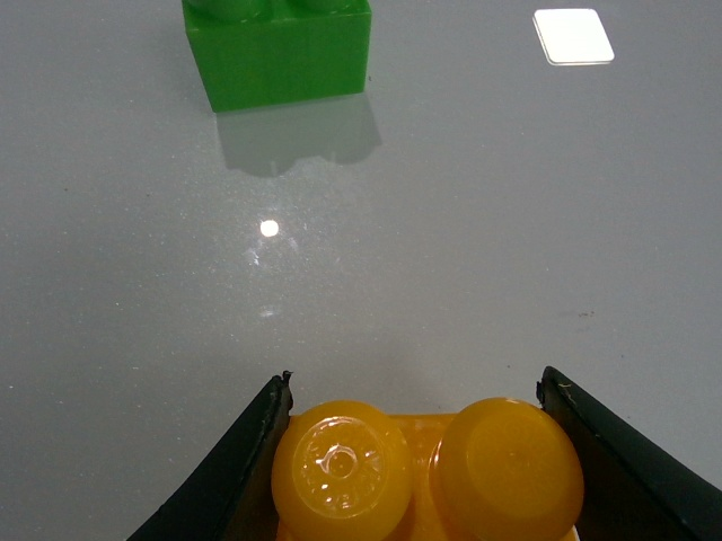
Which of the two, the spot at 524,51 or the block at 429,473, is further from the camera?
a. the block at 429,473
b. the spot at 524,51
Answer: b.
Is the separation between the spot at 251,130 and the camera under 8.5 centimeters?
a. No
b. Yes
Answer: a.
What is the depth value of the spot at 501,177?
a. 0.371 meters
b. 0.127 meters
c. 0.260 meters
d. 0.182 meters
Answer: d.
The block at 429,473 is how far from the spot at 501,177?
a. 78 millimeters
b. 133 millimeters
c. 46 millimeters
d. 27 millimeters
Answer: b.
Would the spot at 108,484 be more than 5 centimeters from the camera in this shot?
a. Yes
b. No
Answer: a.
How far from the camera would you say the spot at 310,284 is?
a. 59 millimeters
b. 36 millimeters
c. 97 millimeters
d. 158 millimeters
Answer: d.
